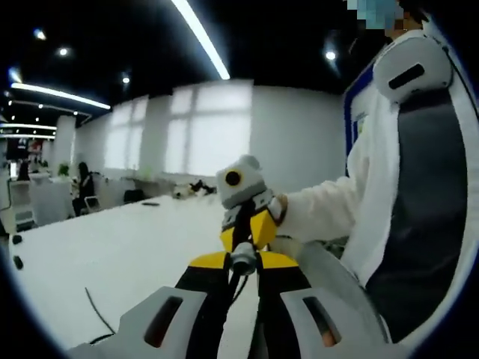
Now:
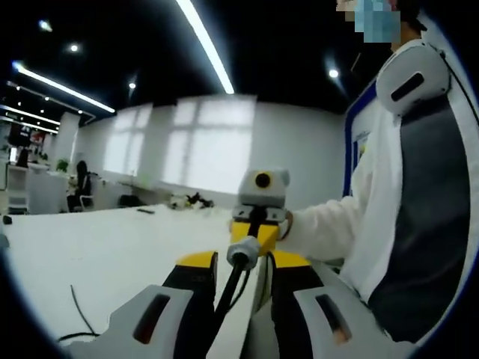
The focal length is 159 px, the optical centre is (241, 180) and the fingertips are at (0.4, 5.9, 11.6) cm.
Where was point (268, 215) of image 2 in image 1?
[256, 203]
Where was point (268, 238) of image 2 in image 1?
[261, 227]
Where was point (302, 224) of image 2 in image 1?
[298, 207]
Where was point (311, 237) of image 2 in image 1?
[308, 220]
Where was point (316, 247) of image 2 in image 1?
[316, 230]
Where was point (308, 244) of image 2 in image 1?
[306, 226]
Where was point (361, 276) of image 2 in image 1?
[360, 262]
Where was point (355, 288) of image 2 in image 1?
[355, 272]
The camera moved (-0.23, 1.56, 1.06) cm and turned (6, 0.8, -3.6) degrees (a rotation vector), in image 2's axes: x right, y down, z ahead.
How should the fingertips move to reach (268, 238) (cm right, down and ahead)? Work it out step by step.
Match in image 1: (261, 227)
Lens distortion: too large to triangulate
Estimated depth: about 15.3 cm
Right of the camera: about 2.7 cm
Down from the camera: about 5.9 cm
Offset = (right, down, depth) - fingertips = (2.7, 5.9, 15.3) - (0.4, 5.9, 11.6) = (2.3, 0.0, 3.7) cm
Between the fingers? no
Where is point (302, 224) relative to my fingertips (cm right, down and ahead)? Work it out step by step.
Match in image 1: (298, 207)
Lens distortion: small
Corrected for the turn = (298, 207) rotated by (-6, -0.8, 3.6) degrees = (295, 228)
Disparity in x = 295 - 302 = -7 px, too small to triangulate
Estimated depth: about 30.7 cm
Right of the camera: about 12.9 cm
Down from the camera: about 9.2 cm
Offset = (right, down, depth) - fingertips = (12.9, 9.2, 30.7) - (0.4, 5.9, 11.6) = (12.5, 3.3, 19.1) cm
Between the fingers? no
